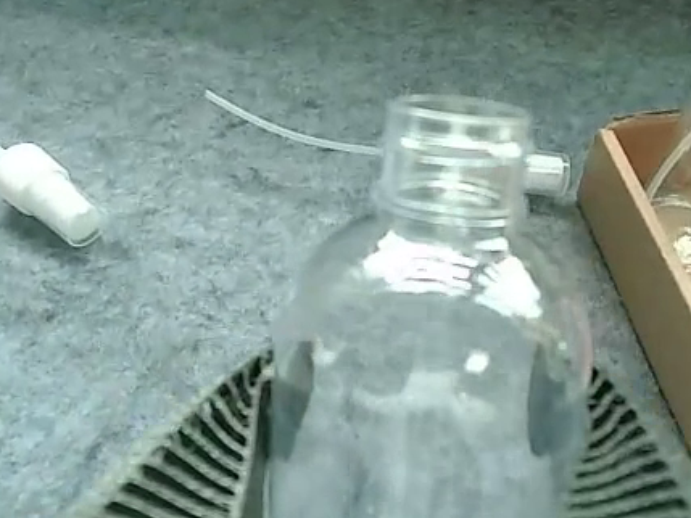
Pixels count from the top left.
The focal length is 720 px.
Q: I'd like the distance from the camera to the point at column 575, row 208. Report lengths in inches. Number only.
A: 11.5
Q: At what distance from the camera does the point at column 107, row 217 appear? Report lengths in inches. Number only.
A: 11.3
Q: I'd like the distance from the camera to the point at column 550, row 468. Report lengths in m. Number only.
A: 0.119
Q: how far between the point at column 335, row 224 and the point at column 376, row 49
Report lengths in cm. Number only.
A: 10.8
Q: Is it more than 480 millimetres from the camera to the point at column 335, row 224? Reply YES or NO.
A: NO
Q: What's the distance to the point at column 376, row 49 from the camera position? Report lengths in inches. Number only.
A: 13.6
